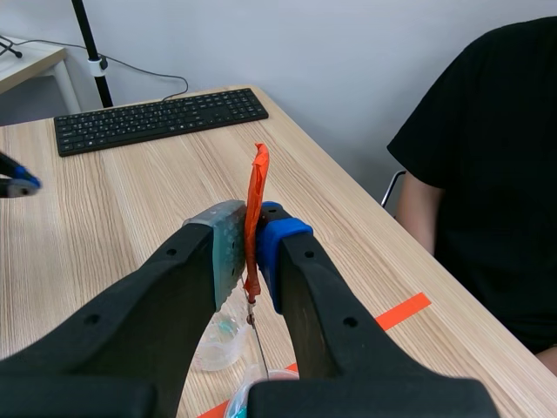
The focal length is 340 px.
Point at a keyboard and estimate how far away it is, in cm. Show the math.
Location: (109, 128)
Endpoints: (55, 137), (260, 104)
Size in the image = sqrt((260 - 55)^2 + (137 - 104)^2) = 208 px
Real size ≈ 41.2 cm
Distance = focal length * real size / size in the image = 340 * 41.2 / 208 = 67.3 cm
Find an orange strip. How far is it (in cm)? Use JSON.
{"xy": [411, 306], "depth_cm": 46.2}
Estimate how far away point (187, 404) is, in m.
0.36
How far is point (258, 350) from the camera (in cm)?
40.6
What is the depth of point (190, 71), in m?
0.87
